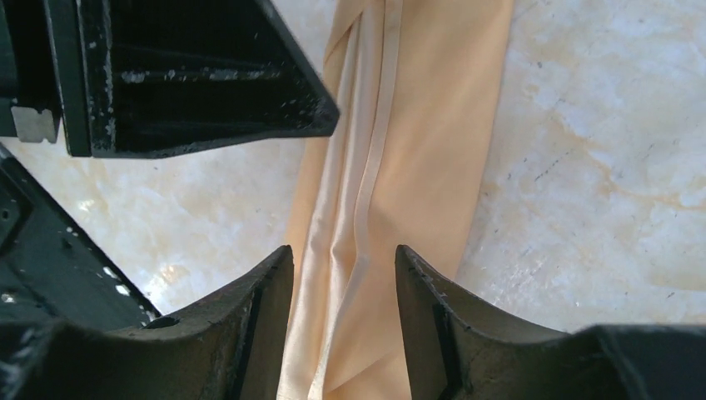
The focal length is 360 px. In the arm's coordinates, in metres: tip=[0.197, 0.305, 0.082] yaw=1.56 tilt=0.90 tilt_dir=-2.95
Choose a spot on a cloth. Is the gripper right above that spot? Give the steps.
Cloth: pixel (385, 195)
Spot straight below the gripper: (369, 239)
Error right in the image ~ 0.009 m
Error up in the image ~ 0.025 m
Image right, in the arm's axes = (cos(yaw), sin(yaw)) = (cos(1.56), sin(1.56)) = (0.011, 1.000)
Image up, in the arm's axes = (-sin(yaw), cos(yaw)) = (-1.000, 0.011)
Move = error right * image right + error up * image up = 0.009 * (0.011, 1.000) + 0.025 * (-1.000, 0.011) = (-0.025, 0.009) m
Target = tip + move = (0.197, 0.305) + (-0.025, 0.009) = (0.172, 0.314) m
Length of the move = sqrt((-0.025)**2 + 0.009**2) = 0.027 m
Lined up (within 0.02 m)? 0.027 >= 0.02, so no
